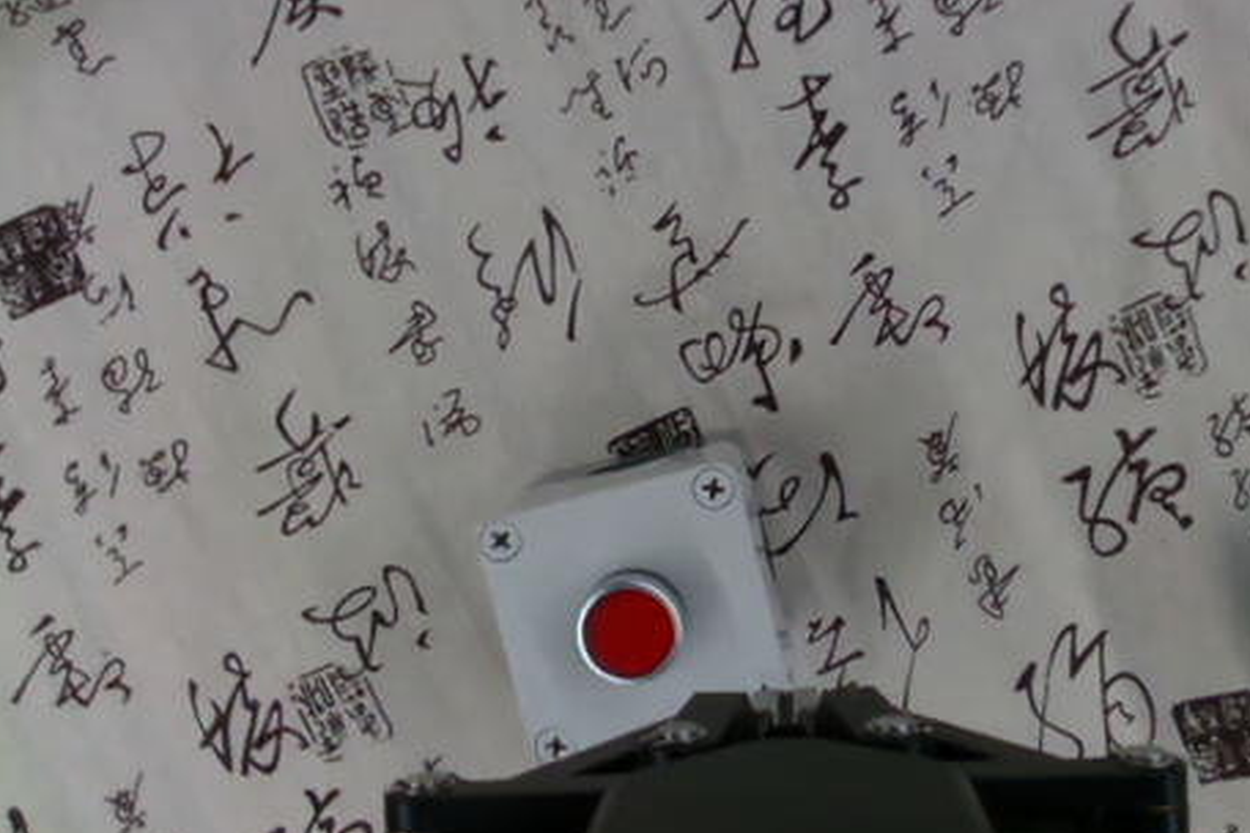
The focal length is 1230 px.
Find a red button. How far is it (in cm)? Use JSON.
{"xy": [629, 634], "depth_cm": 32.6}
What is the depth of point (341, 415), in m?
0.413
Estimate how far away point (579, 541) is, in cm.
33.7
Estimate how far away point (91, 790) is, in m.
0.425
